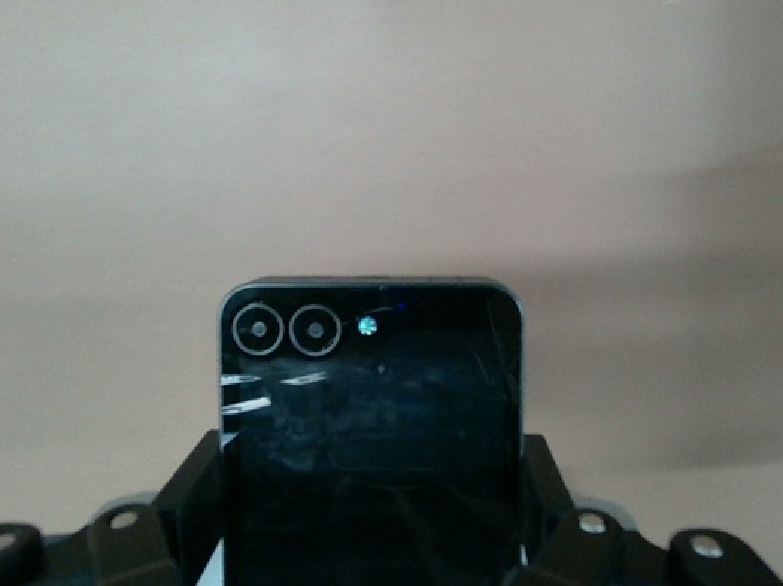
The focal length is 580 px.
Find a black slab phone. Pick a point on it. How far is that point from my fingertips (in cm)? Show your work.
Where the fingertips would meet: pixel (380, 456), depth: about 16.4 cm
Black slab phone: pixel (373, 431), depth: about 14.4 cm
Forward = object depth - fingertip depth = 14.4 - 16.4 = -2.0 cm
Right of the fingertips: about 0.0 cm
Down from the fingertips: about -1.4 cm
Straight-line distance = sqrt(forward^2 + right^2 + down^2) = sqrt((-2.0)^2 + 0.0^2 + (-1.4)^2) = 2.4 cm
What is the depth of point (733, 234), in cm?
38.8
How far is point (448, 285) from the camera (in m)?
0.142
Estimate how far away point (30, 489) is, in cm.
39.4
